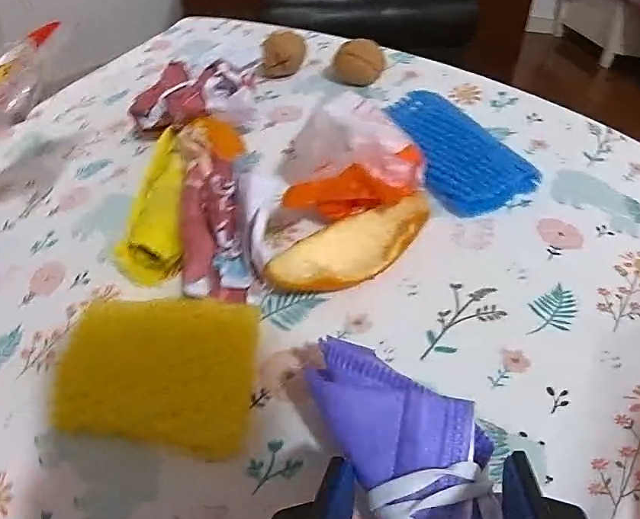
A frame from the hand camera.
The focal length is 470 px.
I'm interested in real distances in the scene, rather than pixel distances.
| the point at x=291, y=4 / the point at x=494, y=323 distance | 1073mm |
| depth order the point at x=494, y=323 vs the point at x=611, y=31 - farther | the point at x=611, y=31 |
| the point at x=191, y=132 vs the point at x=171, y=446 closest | the point at x=171, y=446 |
